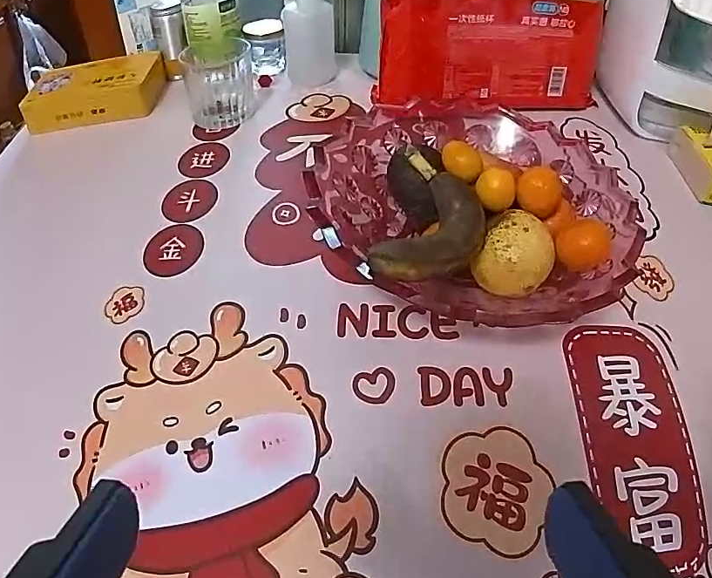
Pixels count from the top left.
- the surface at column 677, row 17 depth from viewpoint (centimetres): 47.2
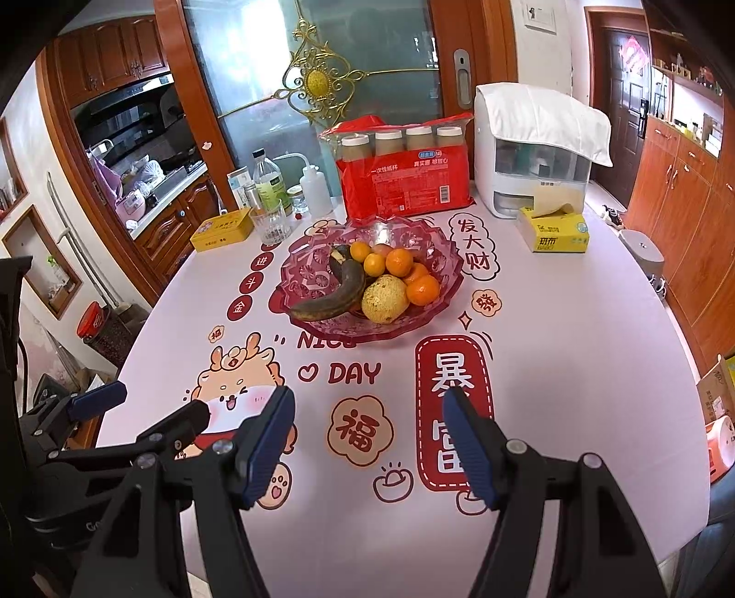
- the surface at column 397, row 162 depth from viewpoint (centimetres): 49.7
